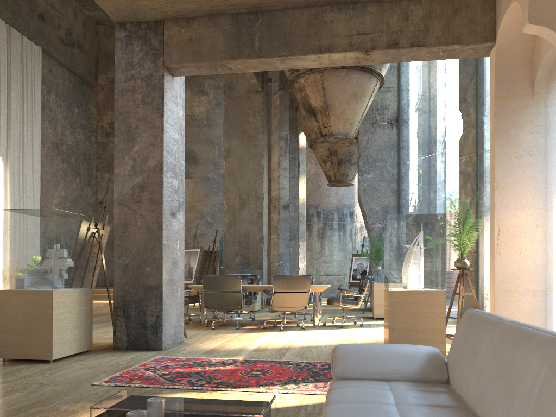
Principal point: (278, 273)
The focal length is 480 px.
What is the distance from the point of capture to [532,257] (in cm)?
497

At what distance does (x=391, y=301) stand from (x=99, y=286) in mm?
17622

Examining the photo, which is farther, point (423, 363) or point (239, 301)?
point (239, 301)

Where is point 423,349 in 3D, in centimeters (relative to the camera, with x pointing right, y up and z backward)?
(75, -40, -248)

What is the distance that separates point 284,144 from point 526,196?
7369 millimetres

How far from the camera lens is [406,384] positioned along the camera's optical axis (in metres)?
2.26

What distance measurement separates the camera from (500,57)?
5019 mm

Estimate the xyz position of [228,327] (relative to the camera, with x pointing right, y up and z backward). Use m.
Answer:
(-0.84, -0.92, -8.08)

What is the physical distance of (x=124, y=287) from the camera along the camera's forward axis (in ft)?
18.4

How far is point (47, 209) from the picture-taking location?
38.3 m

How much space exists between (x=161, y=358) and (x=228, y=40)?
362 centimetres

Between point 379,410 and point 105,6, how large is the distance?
5409 millimetres

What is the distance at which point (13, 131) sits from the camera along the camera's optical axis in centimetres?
1511

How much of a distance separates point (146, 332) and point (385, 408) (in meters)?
4.20

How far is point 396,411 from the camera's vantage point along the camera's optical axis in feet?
5.98

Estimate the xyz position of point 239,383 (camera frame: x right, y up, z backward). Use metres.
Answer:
(-0.31, -0.89, -3.87)

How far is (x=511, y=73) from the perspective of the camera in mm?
5012

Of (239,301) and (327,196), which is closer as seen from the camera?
(239,301)

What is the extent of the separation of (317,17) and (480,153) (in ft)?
57.1

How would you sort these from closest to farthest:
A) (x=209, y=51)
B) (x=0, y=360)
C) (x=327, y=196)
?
(x=0, y=360) < (x=209, y=51) < (x=327, y=196)

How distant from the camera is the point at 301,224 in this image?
1616 cm

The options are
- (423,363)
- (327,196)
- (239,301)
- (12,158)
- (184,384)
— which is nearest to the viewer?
(423,363)

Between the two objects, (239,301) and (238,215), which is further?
(238,215)
